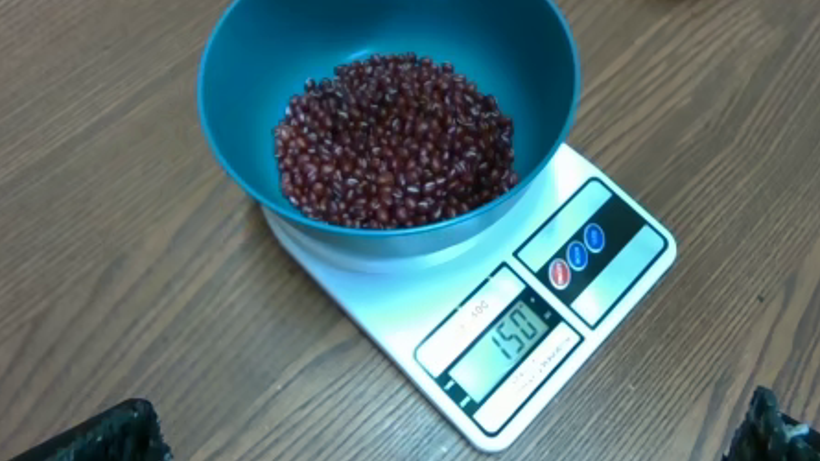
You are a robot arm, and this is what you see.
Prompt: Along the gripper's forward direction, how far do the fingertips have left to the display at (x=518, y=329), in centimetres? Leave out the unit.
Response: 17.4

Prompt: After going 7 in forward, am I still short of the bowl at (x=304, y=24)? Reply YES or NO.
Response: YES

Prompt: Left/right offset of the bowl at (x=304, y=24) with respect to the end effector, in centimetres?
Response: left 8.0

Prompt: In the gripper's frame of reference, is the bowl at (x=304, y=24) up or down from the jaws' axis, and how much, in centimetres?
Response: up 2.7

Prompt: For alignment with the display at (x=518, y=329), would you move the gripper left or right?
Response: right

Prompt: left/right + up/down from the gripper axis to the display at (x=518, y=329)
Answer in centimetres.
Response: right 3.0; down 10.6

